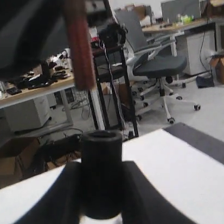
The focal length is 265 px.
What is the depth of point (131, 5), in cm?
401.1
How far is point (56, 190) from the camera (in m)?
0.090
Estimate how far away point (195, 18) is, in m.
3.443
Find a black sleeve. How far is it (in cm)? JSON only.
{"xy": [100, 174], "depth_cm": 10.6}
